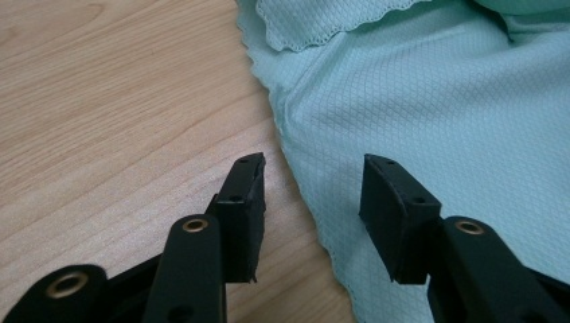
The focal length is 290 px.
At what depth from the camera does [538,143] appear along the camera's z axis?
4.39 inches

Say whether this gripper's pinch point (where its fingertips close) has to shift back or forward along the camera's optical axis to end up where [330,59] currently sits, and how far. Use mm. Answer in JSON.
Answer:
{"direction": "forward", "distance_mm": 18}

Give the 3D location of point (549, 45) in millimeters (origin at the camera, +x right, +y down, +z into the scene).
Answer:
(131, -58, 144)

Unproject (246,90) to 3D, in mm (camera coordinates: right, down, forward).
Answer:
(-18, -33, 136)

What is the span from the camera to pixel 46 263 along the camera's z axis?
0.098m

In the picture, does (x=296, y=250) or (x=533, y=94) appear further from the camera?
(x=533, y=94)

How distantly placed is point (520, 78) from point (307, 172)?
4.58 inches

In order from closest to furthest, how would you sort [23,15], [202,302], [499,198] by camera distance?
[202,302], [499,198], [23,15]

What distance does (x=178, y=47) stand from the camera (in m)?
0.146

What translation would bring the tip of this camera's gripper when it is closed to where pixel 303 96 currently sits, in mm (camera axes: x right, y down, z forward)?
(-3, -33, 2)

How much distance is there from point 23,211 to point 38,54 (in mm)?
81

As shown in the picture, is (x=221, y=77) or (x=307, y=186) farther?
(x=221, y=77)

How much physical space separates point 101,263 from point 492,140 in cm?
15.0

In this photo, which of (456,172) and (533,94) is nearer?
(456,172)

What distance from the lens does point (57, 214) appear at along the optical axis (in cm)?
10.5

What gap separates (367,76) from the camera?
11.9 centimetres

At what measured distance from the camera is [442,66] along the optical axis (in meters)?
0.135

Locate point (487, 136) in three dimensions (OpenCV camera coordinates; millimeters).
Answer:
(79, -10, 113)

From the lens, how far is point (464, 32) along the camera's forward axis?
6.25 inches

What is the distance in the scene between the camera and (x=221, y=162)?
118 millimetres

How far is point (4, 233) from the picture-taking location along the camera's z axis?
0.101 meters

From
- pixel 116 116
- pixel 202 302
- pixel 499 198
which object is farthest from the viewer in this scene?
pixel 116 116

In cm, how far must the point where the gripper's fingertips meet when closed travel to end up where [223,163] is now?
3.5

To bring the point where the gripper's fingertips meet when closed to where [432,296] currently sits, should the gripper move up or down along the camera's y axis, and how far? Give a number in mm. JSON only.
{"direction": "down", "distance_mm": 23}

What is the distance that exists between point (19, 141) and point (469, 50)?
0.692ft

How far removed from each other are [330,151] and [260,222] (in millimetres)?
36

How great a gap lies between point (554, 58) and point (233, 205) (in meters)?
0.169
